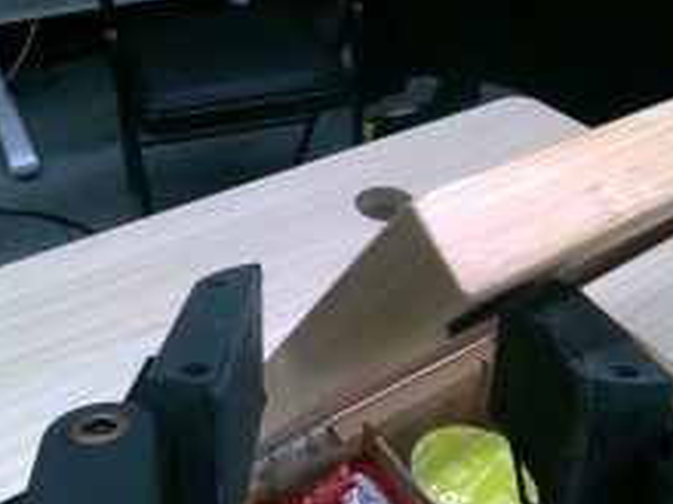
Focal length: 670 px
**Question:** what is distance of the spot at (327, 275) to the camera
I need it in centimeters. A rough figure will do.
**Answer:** 48 cm

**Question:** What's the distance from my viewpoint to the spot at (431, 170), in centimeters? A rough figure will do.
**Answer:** 59 cm

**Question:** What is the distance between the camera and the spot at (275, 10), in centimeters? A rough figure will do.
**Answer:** 145 cm

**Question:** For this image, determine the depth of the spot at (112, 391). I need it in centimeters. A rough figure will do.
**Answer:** 39 cm

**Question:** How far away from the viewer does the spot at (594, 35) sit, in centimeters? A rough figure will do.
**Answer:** 153 cm

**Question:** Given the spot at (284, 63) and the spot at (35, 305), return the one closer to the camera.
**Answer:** The spot at (35, 305)

